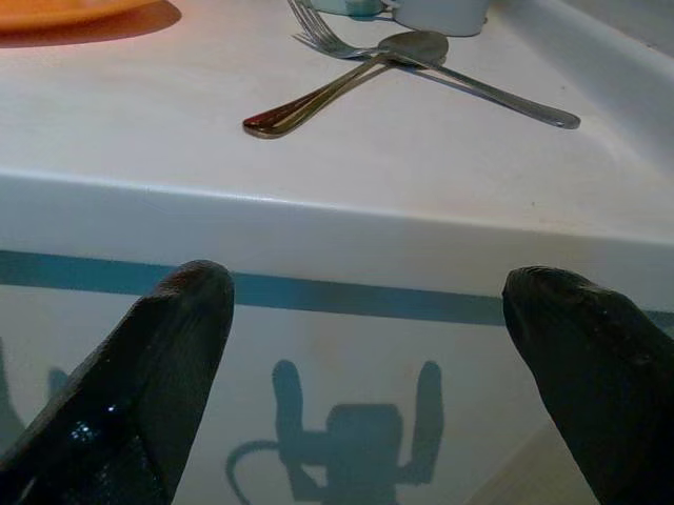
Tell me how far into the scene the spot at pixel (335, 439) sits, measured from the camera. 0.276 m
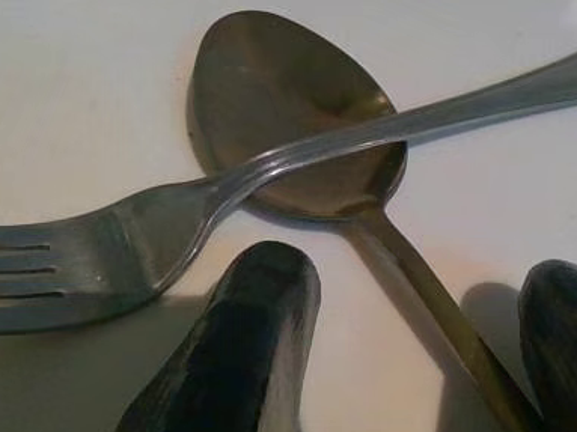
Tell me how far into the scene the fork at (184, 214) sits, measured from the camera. 0.127 m
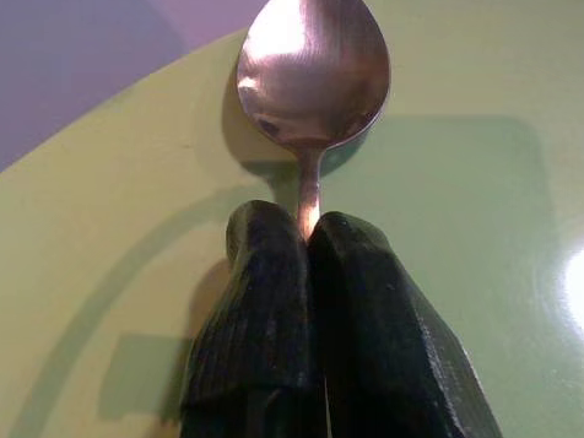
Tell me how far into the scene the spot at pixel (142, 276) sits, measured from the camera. 0.107 m
